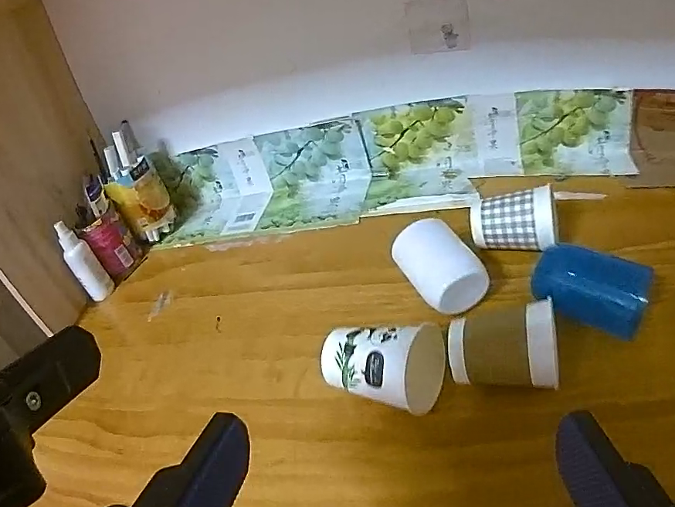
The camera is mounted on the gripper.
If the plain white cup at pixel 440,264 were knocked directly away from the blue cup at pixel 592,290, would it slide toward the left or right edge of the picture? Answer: Left
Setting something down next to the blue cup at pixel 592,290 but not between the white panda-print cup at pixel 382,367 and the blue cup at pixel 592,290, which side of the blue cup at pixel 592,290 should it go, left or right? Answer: Right
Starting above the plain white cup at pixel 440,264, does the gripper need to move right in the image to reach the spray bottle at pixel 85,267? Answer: No
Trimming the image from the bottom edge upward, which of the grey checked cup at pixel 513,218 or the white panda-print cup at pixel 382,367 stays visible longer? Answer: The grey checked cup
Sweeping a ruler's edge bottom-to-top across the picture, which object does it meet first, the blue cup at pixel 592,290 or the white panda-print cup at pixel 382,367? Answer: The white panda-print cup
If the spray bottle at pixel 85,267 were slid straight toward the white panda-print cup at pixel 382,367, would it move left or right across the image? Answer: Right
